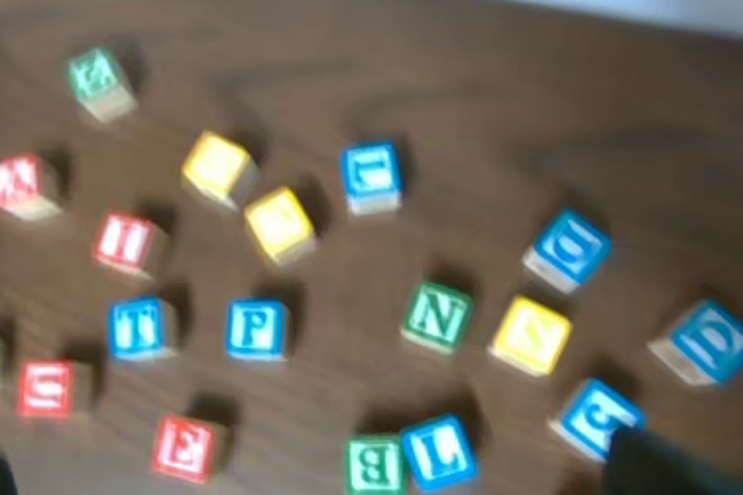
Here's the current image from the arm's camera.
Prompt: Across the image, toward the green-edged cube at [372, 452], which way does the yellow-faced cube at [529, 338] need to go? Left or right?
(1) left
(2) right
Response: 1

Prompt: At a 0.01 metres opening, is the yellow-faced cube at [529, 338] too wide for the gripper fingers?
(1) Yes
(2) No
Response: 1

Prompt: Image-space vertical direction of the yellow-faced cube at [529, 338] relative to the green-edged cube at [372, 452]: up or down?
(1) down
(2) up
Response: 2

